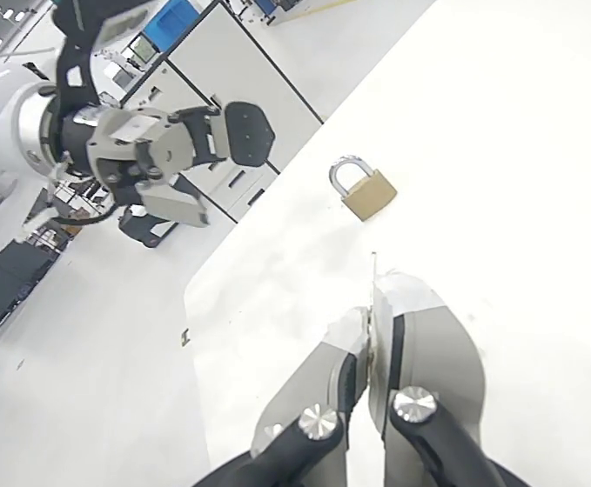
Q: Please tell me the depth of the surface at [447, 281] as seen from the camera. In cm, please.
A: 27.6 cm
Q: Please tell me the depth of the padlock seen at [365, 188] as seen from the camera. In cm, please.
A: 39.9 cm
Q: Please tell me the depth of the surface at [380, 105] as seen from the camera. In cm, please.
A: 55.3 cm
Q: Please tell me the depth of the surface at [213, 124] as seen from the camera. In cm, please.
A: 38.5 cm
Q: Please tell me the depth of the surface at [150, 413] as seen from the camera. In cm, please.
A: 248.5 cm
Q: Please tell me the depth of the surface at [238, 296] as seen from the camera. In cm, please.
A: 52.3 cm
